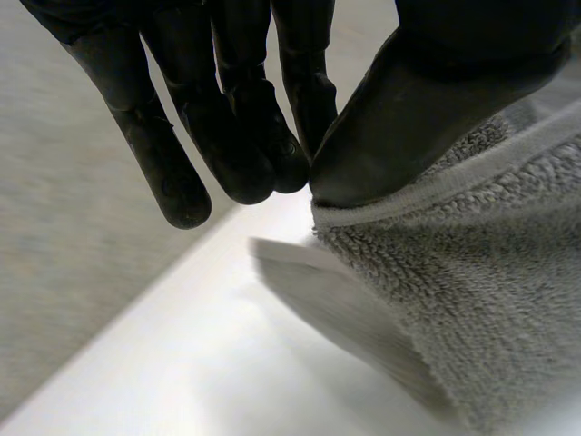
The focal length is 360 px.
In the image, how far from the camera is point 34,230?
19.47 inches

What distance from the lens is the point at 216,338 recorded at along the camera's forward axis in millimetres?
363

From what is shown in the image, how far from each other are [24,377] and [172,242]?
0.276 m

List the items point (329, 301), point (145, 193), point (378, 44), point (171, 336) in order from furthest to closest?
point (378, 44), point (145, 193), point (171, 336), point (329, 301)

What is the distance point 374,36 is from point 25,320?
88.7 cm

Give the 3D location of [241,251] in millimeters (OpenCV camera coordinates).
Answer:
(-70, 42, 499)

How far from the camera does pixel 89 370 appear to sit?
0.470 meters

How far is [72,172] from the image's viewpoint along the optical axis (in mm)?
516

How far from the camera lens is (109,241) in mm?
550

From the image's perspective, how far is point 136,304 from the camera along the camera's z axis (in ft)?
1.828

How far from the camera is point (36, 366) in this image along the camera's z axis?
50.5cm

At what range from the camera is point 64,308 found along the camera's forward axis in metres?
0.521

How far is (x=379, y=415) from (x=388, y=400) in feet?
0.035

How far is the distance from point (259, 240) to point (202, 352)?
172mm

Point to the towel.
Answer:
(471, 299)

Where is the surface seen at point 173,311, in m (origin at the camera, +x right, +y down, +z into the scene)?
(-0.155, 0.119, 0.467)

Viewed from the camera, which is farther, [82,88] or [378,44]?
[378,44]

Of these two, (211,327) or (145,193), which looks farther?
(145,193)
